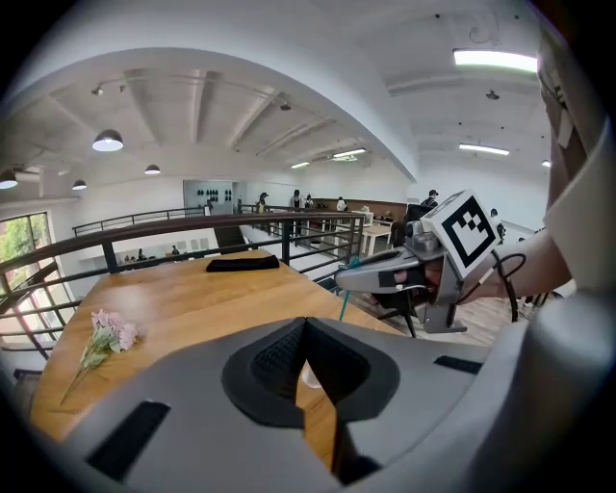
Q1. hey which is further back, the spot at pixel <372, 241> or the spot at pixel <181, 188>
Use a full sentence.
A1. Of the spot at pixel <372, 241> and the spot at pixel <181, 188>, the more distant from the viewpoint is the spot at pixel <181, 188>.

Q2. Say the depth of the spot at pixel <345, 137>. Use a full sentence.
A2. The picture puts the spot at pixel <345, 137> at a depth of 3.84 meters.

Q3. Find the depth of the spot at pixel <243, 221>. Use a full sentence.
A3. The spot at pixel <243, 221> sits 0.94 meters from the camera.

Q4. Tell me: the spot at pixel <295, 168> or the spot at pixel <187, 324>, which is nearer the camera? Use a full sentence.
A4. From the camera's viewpoint, the closer of the spot at pixel <295, 168> and the spot at pixel <187, 324> is the spot at pixel <187, 324>.

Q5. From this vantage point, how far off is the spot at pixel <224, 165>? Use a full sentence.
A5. The estimated depth of the spot at pixel <224, 165> from the camera is 5.01 meters.

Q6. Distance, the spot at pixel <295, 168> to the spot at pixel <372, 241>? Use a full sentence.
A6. The distance from the spot at pixel <295, 168> to the spot at pixel <372, 241> is 5.25 meters.

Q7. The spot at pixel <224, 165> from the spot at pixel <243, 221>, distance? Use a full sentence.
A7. Going straight from the spot at pixel <224, 165> to the spot at pixel <243, 221> covers 5.90 meters.

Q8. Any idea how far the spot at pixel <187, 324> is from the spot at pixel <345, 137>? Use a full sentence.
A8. The spot at pixel <187, 324> and the spot at pixel <345, 137> are 5.31 meters apart.

